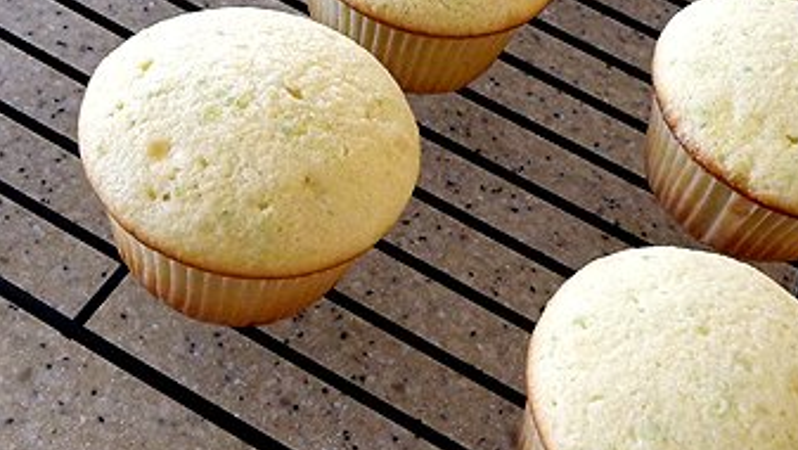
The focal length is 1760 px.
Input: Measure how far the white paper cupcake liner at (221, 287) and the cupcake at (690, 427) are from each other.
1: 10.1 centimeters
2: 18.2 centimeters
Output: 1: 10.1 centimeters
